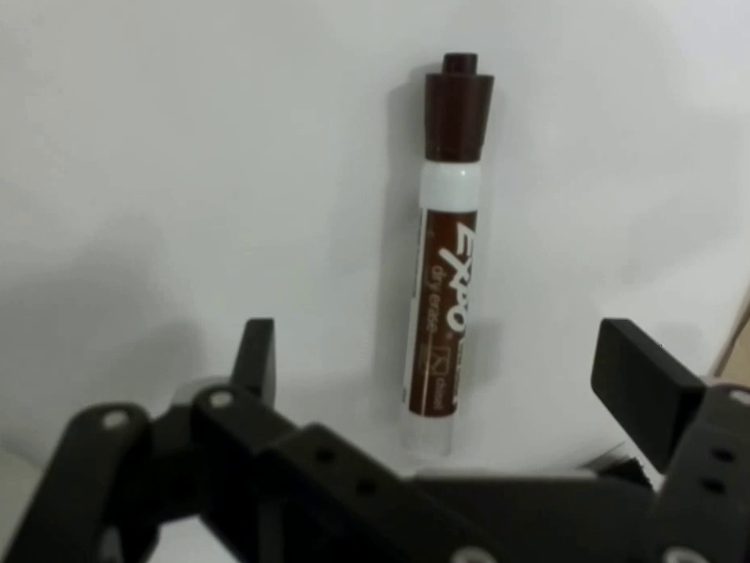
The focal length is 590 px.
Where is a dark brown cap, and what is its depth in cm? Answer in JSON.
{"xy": [458, 90], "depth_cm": 15.8}
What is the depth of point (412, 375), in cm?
18.5
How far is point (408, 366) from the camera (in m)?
0.19
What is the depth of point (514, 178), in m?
0.18
